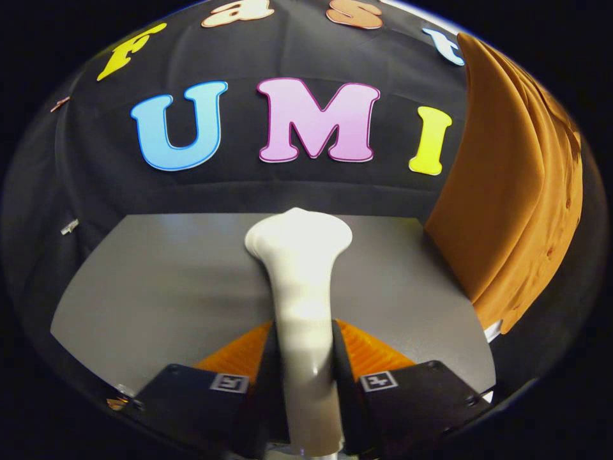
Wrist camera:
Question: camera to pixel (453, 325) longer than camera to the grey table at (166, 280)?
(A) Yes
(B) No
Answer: B

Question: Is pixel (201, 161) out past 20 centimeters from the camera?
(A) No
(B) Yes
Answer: B

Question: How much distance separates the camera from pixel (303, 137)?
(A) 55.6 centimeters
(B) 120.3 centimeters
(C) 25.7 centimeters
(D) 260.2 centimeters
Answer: A

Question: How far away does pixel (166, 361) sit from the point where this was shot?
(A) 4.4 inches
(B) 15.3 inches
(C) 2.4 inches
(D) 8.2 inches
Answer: A

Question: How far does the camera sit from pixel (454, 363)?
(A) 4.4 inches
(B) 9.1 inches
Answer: A

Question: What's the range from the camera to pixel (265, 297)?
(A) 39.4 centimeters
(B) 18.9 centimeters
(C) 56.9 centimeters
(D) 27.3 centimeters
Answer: B

